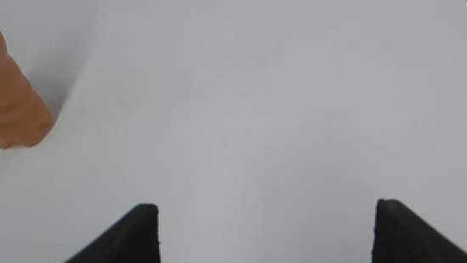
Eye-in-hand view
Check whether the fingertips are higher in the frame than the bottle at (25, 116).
No.
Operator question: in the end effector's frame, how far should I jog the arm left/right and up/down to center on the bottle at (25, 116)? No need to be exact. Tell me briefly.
Shift 23 cm left and 7 cm down.
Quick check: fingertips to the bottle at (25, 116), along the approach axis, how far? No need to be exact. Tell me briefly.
Close to 29 cm.
